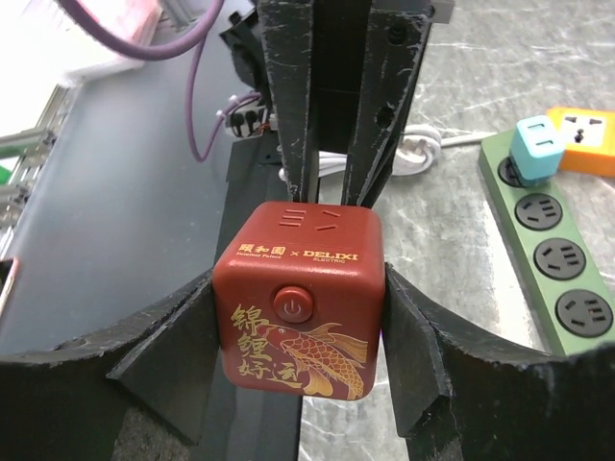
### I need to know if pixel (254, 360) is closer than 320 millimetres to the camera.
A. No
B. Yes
B

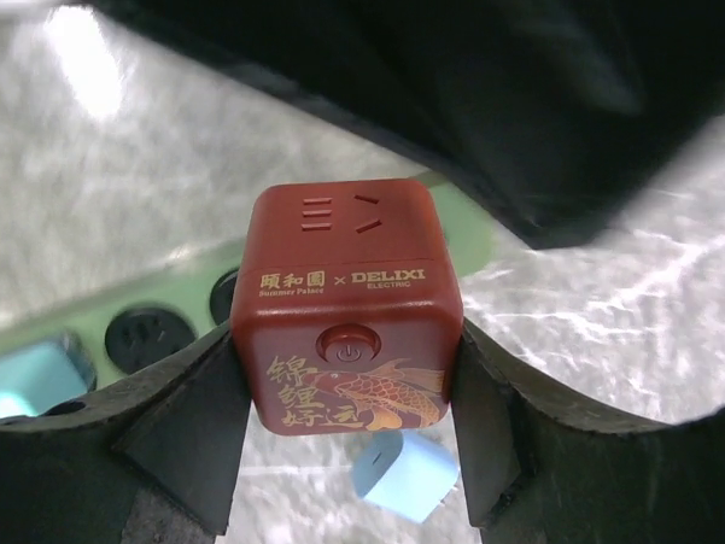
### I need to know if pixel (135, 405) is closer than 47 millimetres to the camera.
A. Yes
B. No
B

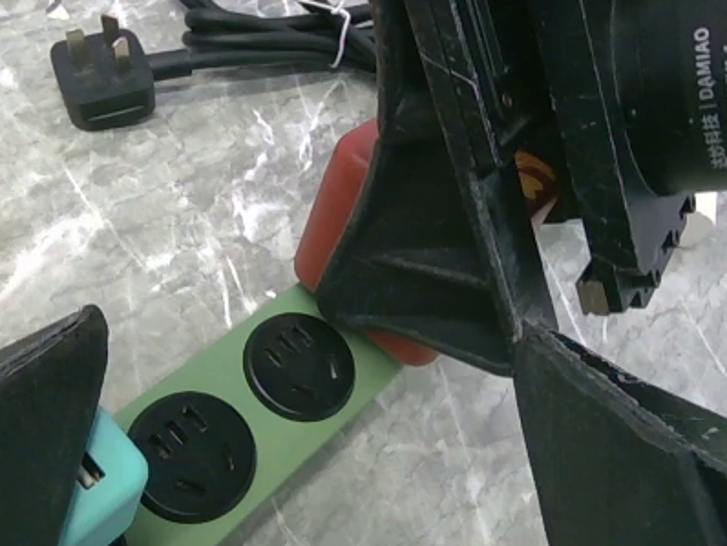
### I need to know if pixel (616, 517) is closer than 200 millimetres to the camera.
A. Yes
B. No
A

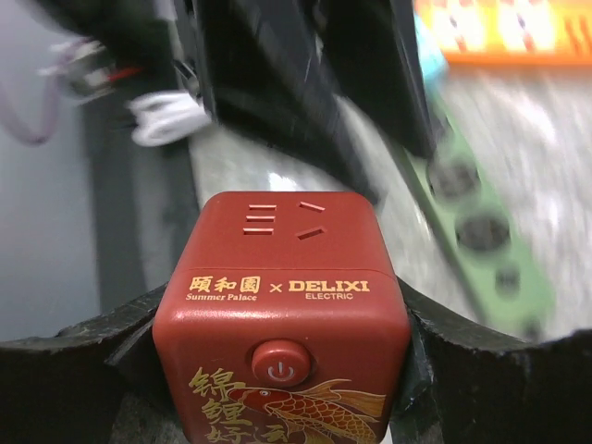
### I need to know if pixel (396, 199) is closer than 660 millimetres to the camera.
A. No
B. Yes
B

